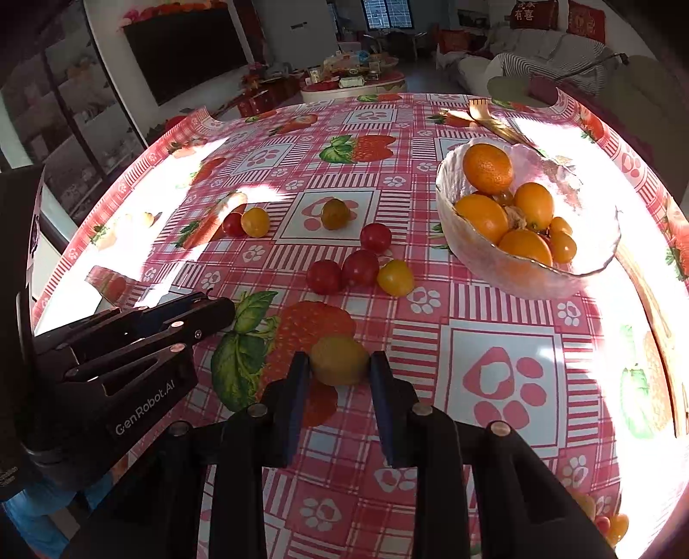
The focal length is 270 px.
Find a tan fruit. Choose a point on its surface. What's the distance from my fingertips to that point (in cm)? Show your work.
Where the fingertips would meet: pixel (339, 366), depth ~ 12.9 cm
Tan fruit: pixel (338, 357), depth ~ 11.1 cm
Forward = object depth - fingertip depth = 11.1 - 12.9 = -1.8 cm
Right of the fingertips ~ -0.1 cm
Down from the fingertips ~ -0.9 cm
Straight-line distance = sqrt(forward**2 + right**2 + down**2) = sqrt((-1.8)**2 + (-0.1)**2 + (-0.9)**2) = 2.0 cm
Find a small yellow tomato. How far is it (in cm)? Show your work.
Pixel: (395, 278)
Edge pixels: (384, 265), (408, 294)
Apparent span = sqrt((408 - 384)**2 + (294 - 265)**2) = 38 px
Actual span ~ 2.0 cm
Depth = focal length * actual span / apparent span = 270 * 2.0 / 38 = 14.2 cm
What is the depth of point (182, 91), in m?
1.681
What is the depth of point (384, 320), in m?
0.141
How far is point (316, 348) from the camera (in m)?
0.116
